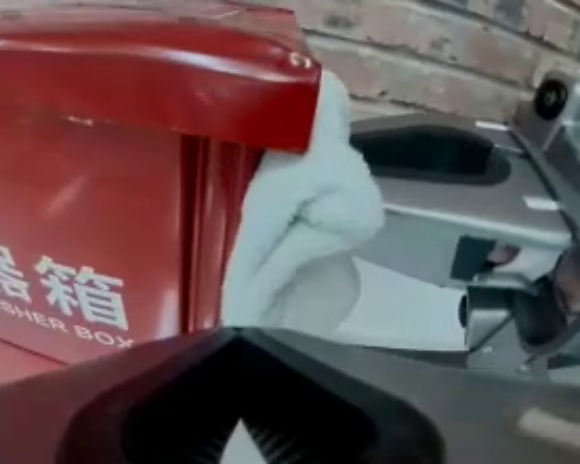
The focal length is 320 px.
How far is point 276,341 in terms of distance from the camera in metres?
0.10

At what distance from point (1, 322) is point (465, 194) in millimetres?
255

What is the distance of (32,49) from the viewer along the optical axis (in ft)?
0.19

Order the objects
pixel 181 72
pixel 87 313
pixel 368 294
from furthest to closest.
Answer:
1. pixel 368 294
2. pixel 87 313
3. pixel 181 72

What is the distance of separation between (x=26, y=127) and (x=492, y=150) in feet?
0.62

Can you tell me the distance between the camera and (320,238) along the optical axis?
0.316 feet

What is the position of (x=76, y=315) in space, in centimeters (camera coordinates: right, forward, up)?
(-10.7, 14.2, -4.8)

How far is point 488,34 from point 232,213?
0.39 metres

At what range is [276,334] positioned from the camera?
10.9 cm

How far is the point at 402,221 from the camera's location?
10.1 centimetres

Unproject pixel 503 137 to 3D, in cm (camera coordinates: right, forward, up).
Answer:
(9.9, 13.1, 3.9)

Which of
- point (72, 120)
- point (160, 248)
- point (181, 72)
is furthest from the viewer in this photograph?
point (160, 248)

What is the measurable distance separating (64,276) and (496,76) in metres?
0.46

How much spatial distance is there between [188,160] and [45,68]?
4.9cm

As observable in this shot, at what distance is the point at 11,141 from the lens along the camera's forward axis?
0.301 ft

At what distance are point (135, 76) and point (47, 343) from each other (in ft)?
0.60

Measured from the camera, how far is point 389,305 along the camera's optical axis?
50.5cm

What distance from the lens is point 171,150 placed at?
87 mm

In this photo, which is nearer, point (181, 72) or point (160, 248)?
point (181, 72)

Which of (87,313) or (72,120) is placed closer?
(72,120)

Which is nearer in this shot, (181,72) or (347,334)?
(181,72)

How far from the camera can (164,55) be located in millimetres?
62

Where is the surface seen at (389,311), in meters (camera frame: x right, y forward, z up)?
(0.158, 0.510, -0.128)
